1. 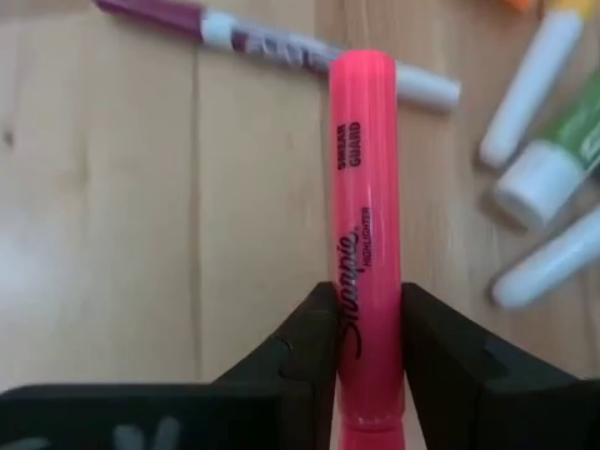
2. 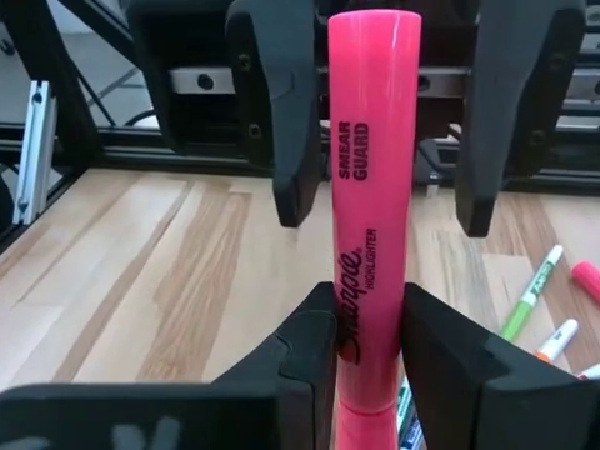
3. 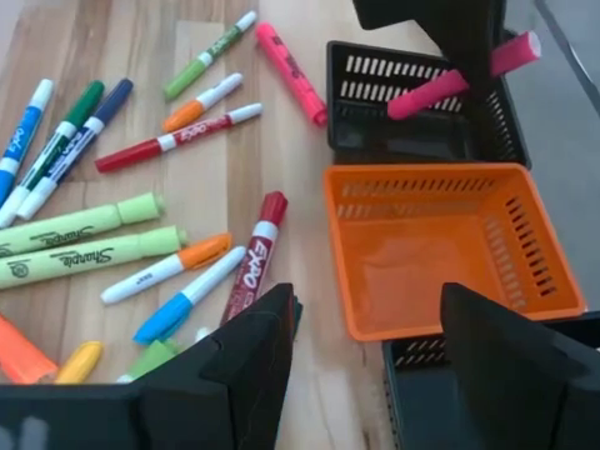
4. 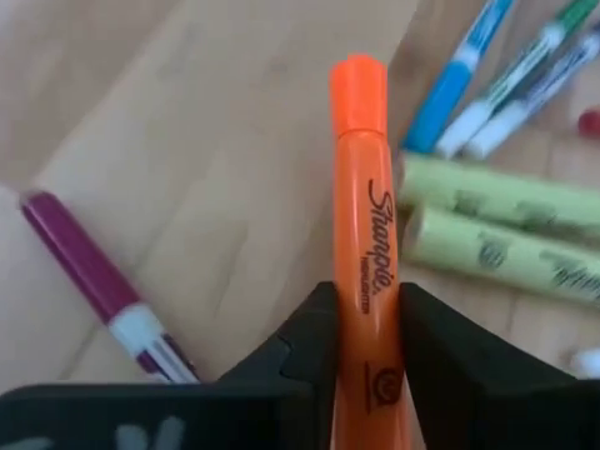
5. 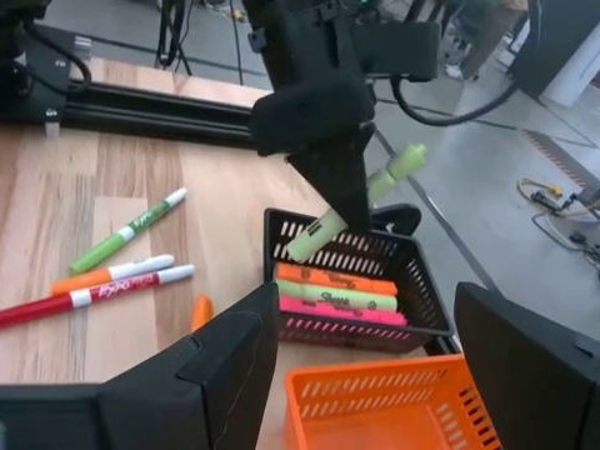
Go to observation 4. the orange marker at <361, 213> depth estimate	102 millimeters
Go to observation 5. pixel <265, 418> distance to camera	276 millimeters
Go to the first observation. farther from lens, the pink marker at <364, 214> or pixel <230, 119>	pixel <230, 119>
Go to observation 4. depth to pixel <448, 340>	70 millimeters
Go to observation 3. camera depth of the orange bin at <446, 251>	305 millimeters
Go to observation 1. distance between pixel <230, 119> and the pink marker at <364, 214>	72 millimeters
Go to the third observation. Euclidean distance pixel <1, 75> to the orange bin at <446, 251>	377 millimeters
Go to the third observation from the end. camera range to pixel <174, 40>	379 millimeters
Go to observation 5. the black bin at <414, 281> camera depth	372 millimeters
